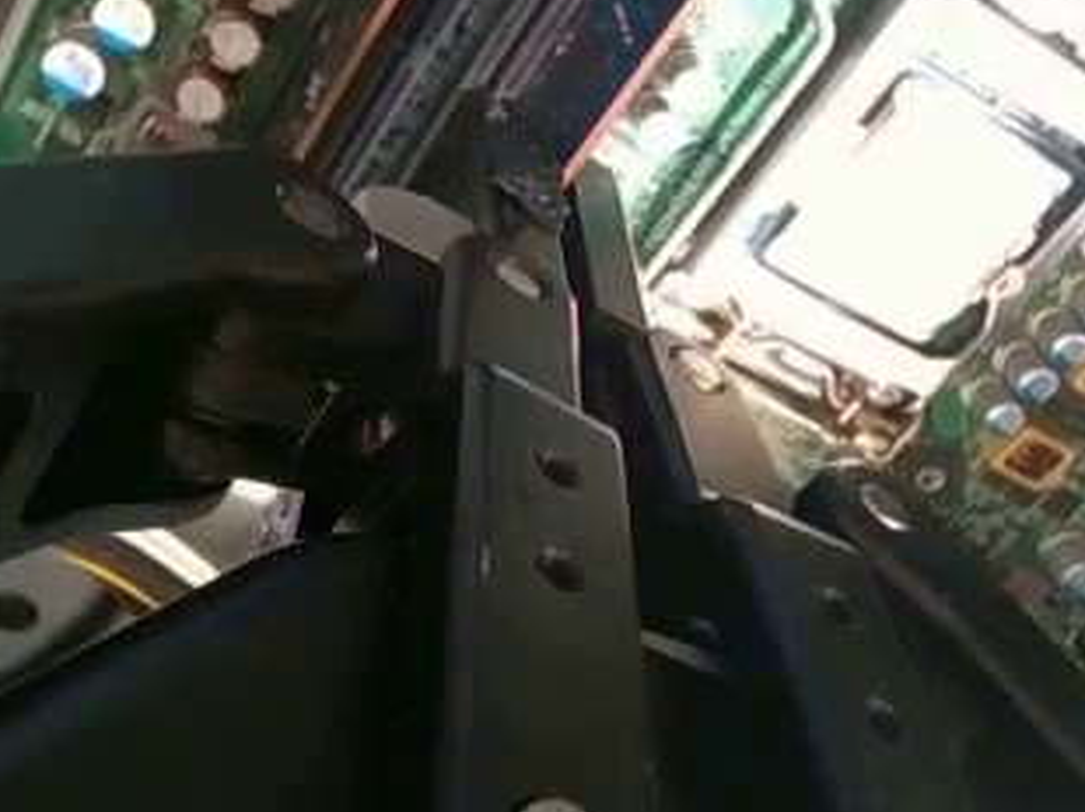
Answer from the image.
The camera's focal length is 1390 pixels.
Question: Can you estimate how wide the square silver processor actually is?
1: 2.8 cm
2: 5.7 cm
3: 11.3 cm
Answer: 2

